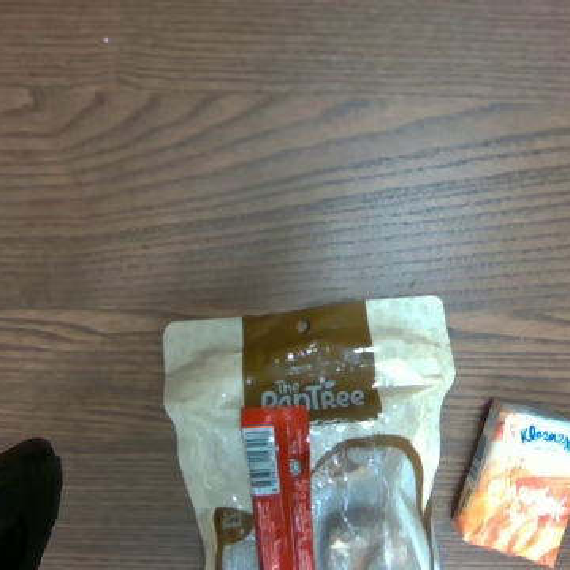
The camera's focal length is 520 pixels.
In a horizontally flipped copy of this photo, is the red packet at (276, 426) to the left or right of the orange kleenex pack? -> Right
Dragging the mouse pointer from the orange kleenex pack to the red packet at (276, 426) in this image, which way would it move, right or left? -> Left
